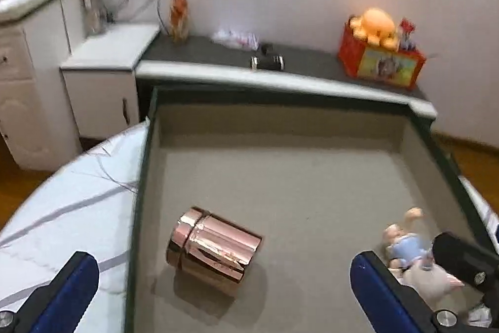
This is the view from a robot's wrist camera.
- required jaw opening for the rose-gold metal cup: 2.0 inches
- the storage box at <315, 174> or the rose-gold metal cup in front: The rose-gold metal cup
